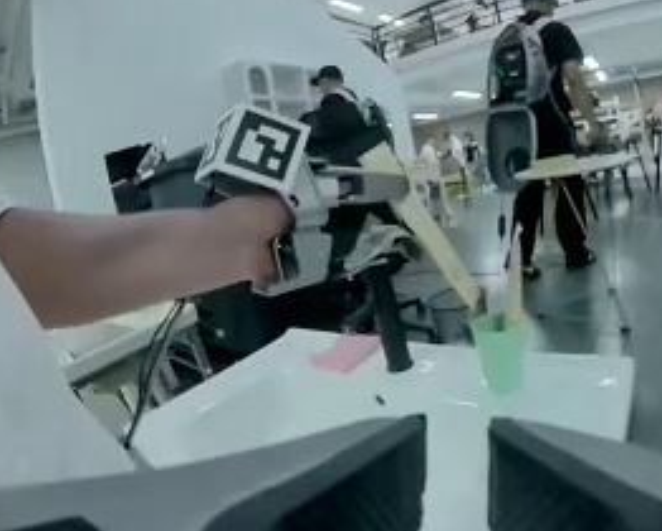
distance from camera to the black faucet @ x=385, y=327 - 58.9 cm.
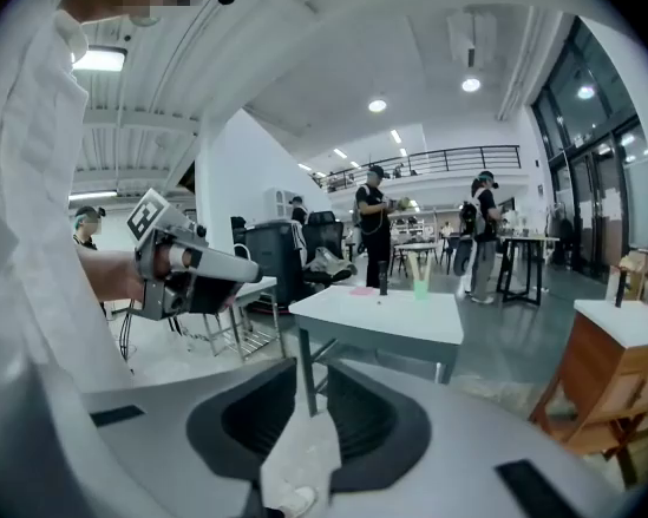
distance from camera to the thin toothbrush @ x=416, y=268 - 78.7 cm.
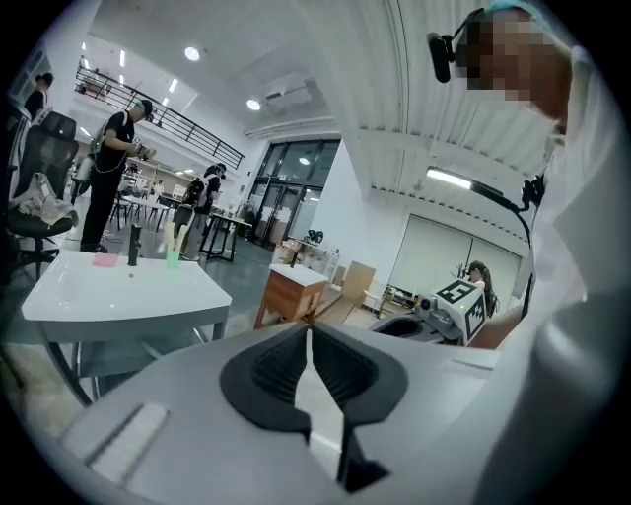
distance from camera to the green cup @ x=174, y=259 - 56.4 cm.
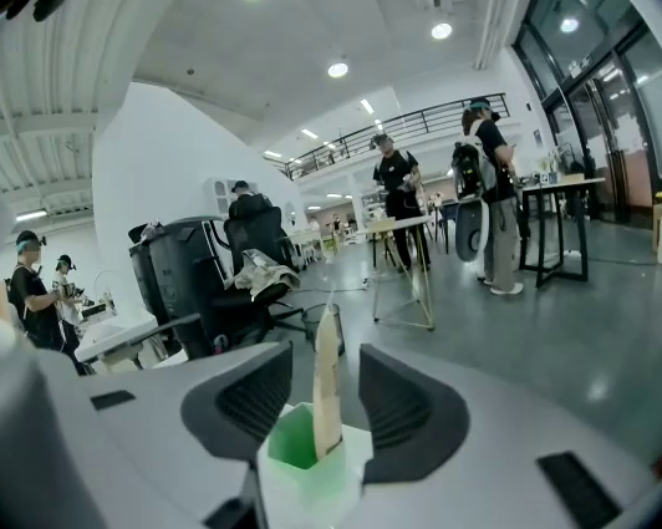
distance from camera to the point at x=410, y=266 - 234.6 cm.
